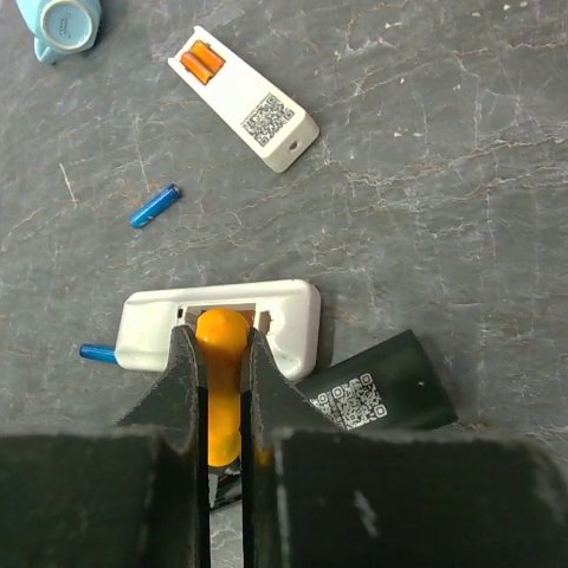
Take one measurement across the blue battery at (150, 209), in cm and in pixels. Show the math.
Physical size ≈ 4.4 cm
Endpoints: (131, 225), (178, 188)
Apparent size = √((178 − 131)² + (225 − 188)²) = 60 px
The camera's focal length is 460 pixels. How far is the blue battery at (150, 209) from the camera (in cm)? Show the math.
Depth = focal length × physical size ÷ apparent size = 460 × 4.4 ÷ 60 = 33.7 cm
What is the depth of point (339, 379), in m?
0.201
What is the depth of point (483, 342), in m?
0.186
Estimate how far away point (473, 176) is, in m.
0.208
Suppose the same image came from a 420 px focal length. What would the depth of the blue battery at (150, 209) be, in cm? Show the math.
Depth = focal length × physical size ÷ apparent size = 420 × 4.4 ÷ 60 = 30.8 cm
